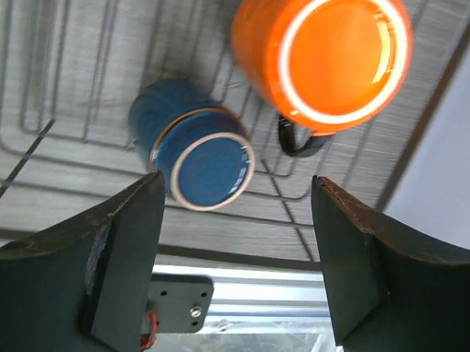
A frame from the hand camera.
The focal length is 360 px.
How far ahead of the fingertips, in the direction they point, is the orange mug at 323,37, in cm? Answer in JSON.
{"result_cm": 7.1}
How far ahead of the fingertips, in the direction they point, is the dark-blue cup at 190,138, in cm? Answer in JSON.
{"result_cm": 4.0}
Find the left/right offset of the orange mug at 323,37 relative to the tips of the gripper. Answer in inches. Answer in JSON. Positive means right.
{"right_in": 1.6}
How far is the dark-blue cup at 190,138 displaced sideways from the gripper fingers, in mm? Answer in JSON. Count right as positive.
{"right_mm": -26}
